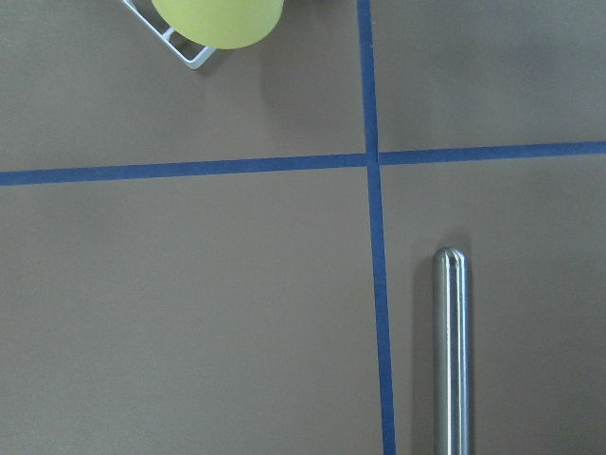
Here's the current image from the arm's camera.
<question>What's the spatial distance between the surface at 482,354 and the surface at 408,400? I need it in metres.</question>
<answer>Estimated: 0.068 metres.</answer>
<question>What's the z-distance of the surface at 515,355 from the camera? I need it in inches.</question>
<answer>Estimated at 13.6 inches.</answer>
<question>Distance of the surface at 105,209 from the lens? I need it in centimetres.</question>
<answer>Somewhere near 32.2 centimetres.</answer>
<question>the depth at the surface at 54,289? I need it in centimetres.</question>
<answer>Roughly 32.2 centimetres.</answer>
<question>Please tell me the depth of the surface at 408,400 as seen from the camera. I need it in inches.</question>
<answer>13.4 inches from the camera.</answer>
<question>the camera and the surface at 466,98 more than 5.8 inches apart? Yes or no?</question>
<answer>Yes</answer>
